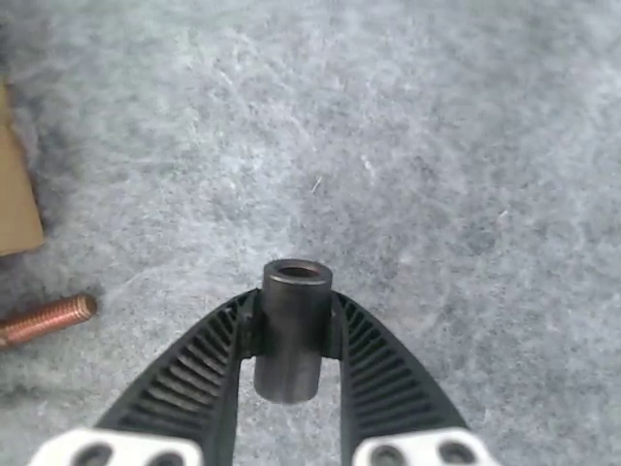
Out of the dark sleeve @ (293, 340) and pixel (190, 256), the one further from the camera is pixel (190, 256).
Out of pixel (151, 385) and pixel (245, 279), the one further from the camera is pixel (245, 279).
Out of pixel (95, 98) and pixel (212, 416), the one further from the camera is pixel (95, 98).
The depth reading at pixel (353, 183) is 15.4 centimetres.
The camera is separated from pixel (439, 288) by 15.4 centimetres.
